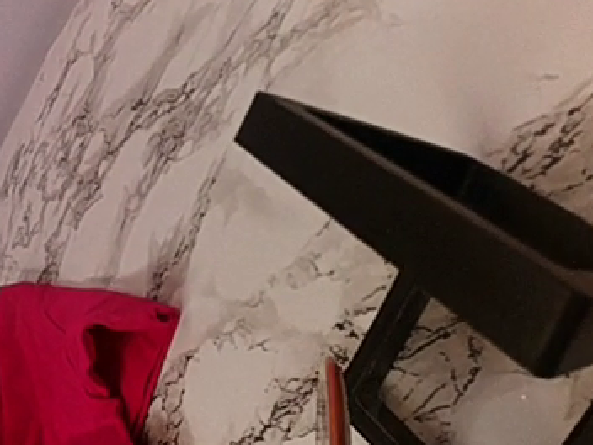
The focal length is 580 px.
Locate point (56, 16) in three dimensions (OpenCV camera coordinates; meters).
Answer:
(-0.235, -0.198, 0.508)

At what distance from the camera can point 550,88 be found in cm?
13.5

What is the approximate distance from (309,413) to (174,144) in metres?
0.15

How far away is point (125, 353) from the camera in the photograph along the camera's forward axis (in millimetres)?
275

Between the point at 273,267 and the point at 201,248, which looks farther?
the point at 201,248

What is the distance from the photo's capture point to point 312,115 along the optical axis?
0.336ft

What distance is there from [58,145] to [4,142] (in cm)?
23.2

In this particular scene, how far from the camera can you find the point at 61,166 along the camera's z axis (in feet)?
1.37

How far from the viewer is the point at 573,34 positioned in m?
0.13

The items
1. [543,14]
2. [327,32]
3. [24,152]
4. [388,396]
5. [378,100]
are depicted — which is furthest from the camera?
[24,152]

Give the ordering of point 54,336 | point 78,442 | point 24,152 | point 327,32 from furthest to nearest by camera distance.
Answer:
1. point 24,152
2. point 54,336
3. point 78,442
4. point 327,32

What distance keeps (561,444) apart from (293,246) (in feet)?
0.38

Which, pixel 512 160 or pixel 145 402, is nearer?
pixel 512 160

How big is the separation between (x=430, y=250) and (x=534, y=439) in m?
0.09

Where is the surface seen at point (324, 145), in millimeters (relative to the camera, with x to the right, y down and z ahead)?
(4, -11, 86)

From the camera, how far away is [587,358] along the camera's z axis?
0.199ft

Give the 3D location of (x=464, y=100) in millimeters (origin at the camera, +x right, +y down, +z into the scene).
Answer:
(46, -34, 154)

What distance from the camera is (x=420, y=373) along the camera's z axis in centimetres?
15.2

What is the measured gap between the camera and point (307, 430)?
184 mm

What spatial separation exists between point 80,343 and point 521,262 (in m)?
0.23

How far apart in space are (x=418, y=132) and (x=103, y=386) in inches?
8.08

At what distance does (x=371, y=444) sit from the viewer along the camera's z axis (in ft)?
0.49

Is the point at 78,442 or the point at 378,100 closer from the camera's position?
the point at 378,100
